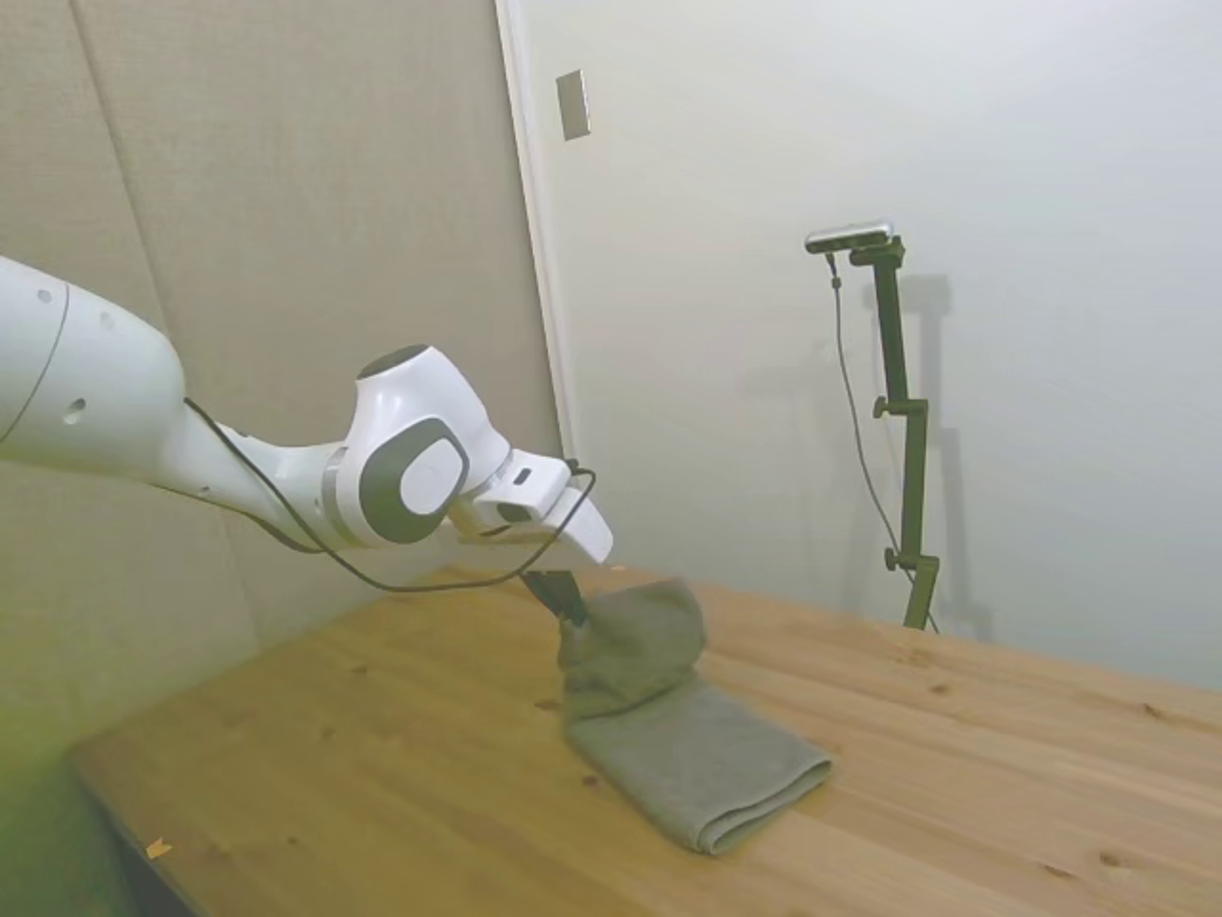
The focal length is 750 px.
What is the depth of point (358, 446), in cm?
60.0
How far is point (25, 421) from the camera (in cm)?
41.0
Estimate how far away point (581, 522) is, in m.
0.691
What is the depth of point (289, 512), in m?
0.634
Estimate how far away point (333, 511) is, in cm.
59.9
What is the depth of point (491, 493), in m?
0.682
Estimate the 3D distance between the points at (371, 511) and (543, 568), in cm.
22.9
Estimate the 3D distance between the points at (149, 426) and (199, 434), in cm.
13.0
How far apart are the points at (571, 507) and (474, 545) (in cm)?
14.3
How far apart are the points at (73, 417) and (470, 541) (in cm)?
40.5
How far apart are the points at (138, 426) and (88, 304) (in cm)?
7.4
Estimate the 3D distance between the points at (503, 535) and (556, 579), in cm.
7.5
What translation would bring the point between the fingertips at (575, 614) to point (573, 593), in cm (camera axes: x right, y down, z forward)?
-0.1, -2.7, -2.0
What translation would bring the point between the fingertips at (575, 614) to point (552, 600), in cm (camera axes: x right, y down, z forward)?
-2.3, -1.9, -2.2
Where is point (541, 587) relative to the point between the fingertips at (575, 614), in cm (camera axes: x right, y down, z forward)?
-3.5, -3.5, -3.1
